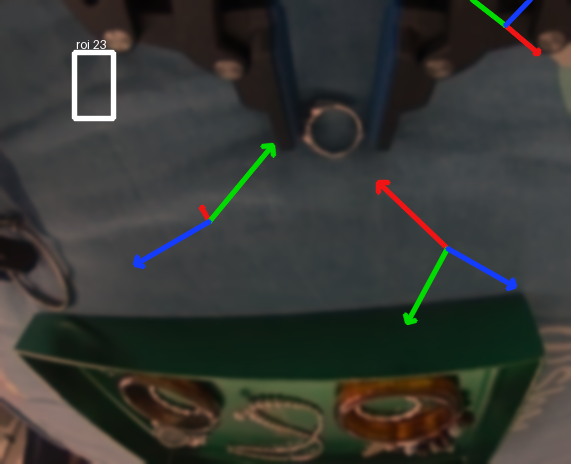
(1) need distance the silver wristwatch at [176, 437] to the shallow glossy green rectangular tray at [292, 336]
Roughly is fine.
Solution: 7 in.
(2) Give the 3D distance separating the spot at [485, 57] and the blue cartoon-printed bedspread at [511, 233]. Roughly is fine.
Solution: 3 in.
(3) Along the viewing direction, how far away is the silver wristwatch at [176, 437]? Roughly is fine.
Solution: 10 in.
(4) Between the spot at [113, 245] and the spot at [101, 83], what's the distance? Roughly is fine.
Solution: 3 in.
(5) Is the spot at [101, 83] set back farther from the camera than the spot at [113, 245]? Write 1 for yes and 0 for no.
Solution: 0
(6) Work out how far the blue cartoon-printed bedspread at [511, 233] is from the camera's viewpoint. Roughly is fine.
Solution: 5 in.
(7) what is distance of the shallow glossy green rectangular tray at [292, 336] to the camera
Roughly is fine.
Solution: 6 in.
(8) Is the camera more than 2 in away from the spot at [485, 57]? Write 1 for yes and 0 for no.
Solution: 1
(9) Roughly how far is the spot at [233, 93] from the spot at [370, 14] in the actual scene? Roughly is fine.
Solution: 2 in.
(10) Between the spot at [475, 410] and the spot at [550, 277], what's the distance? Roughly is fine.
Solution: 5 in.
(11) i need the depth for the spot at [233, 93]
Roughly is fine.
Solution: 4 in.
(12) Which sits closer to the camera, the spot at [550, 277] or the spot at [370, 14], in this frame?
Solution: The spot at [370, 14].
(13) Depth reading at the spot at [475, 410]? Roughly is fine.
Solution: 8 in.
